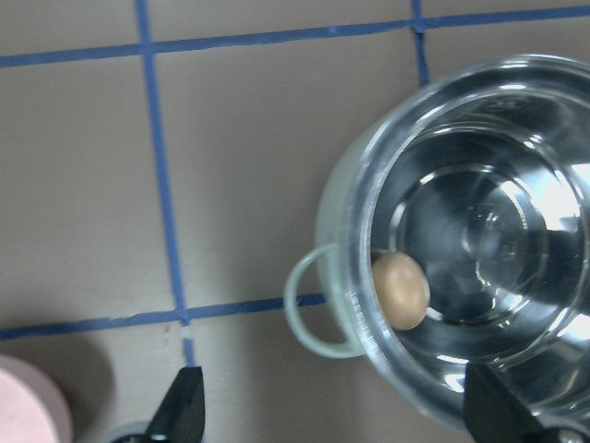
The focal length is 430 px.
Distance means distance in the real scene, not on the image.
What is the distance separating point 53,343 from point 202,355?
0.13 meters

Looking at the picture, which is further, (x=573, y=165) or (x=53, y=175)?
(x=53, y=175)

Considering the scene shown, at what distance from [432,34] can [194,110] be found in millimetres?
228

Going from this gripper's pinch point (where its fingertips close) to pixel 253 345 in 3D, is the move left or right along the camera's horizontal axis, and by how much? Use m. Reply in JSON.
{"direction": "left", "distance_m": 0.052}

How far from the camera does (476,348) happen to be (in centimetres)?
34.6

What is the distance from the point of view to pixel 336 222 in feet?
0.89

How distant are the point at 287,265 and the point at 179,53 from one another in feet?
0.70

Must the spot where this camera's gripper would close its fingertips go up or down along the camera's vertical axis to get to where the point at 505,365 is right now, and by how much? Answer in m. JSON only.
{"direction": "down", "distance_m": 0.055}

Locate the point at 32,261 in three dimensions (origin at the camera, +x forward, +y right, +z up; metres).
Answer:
(0.376, -0.233, -0.034)

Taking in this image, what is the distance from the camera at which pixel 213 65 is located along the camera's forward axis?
1.256 feet

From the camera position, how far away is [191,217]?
0.38 meters

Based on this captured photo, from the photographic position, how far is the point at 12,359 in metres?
0.34

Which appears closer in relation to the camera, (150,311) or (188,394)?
(188,394)

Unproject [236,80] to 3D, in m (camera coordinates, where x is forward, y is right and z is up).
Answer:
(0.384, -0.055, 0.128)

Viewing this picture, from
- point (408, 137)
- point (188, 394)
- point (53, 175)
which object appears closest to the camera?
point (188, 394)

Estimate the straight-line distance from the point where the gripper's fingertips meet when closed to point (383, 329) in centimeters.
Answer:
10.8

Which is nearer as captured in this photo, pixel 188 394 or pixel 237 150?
pixel 188 394

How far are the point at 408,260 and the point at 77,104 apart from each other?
313 millimetres

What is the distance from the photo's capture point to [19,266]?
0.38 meters

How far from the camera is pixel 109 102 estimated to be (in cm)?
37.9

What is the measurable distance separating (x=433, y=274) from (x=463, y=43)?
0.21 metres

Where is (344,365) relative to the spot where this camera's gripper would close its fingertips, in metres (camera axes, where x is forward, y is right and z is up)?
(0.229, 0.030, -0.073)

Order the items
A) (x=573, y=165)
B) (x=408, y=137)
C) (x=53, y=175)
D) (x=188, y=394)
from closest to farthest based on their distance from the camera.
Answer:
(x=188, y=394) → (x=408, y=137) → (x=573, y=165) → (x=53, y=175)

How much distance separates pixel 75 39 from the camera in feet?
1.24

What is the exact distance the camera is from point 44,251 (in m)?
0.38

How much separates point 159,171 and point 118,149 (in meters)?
0.04

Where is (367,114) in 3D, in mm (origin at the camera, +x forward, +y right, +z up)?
(390, 64, 99)
